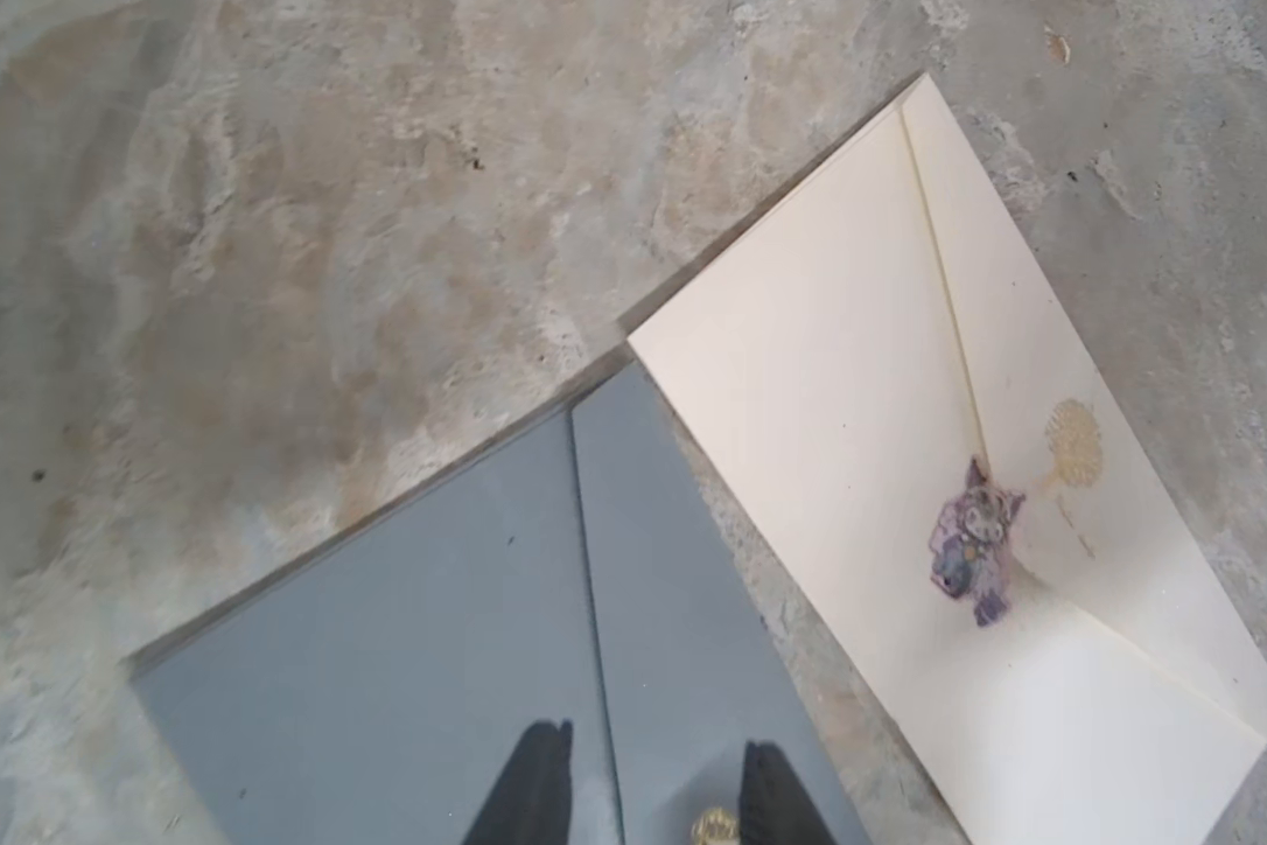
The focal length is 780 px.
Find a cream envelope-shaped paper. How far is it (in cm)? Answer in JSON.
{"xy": [865, 351], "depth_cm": 19.7}
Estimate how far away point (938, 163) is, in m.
0.209
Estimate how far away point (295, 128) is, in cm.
15.7
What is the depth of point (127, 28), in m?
0.148
